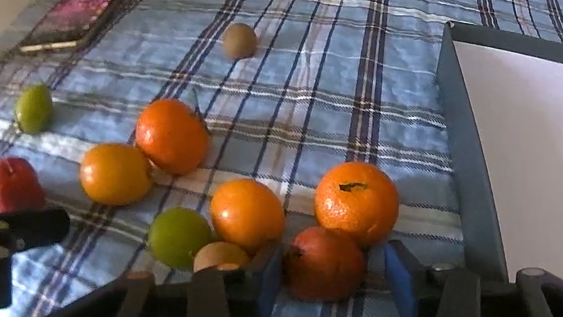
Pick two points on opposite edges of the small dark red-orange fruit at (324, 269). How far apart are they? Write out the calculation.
Real size ≈ 2.8 cm
Edge pixels: (314, 301), (336, 231)
Apparent size = √((336 − 314)² + (301 − 231)²) = 73 px
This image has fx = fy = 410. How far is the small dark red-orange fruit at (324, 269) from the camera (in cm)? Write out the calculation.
Distance = focal length × real size / apparent size = 410 × 2.8 / 73 = 15.7 cm
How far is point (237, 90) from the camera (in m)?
0.253
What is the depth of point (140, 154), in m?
0.183
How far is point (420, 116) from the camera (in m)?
0.246
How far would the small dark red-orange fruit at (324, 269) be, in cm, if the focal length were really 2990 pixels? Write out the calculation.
Distance = focal length × real size / apparent size = 2990 × 2.8 / 73 = 114.7 cm
